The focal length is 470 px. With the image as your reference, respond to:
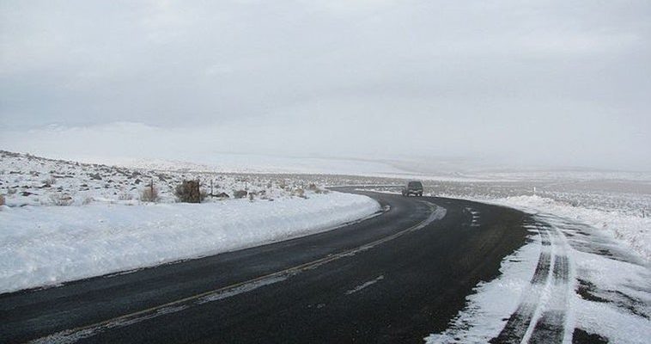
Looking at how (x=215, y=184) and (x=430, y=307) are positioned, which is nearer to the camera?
(x=430, y=307)

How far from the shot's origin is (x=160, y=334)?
17.6ft

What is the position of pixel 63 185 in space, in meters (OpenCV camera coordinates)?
(-11.91, 0.61, 21.48)

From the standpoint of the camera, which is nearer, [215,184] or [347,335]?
[347,335]

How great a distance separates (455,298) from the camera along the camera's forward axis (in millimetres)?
7160

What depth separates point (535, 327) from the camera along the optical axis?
5.88 m

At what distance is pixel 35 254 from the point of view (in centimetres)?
902

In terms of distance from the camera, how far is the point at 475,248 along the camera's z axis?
11984 millimetres

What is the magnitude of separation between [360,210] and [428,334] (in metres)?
18.4

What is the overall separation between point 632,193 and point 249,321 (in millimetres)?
80559

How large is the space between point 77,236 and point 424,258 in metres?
7.91

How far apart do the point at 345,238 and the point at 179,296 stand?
7277 mm

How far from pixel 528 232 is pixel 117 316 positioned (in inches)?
545

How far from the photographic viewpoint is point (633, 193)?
233 feet

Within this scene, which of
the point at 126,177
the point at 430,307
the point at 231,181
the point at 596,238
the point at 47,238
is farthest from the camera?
the point at 231,181

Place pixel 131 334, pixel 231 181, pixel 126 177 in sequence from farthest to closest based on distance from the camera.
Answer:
pixel 231 181 → pixel 126 177 → pixel 131 334

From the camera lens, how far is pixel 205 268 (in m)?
9.15

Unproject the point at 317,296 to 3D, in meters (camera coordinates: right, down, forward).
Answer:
(-0.12, 1.88, 7.16)

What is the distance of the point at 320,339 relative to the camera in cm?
533

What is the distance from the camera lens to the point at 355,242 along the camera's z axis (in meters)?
13.0

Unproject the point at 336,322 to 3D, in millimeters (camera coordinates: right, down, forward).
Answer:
(135, 1893, 5926)

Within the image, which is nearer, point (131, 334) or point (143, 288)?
point (131, 334)

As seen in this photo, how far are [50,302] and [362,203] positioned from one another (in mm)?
21057
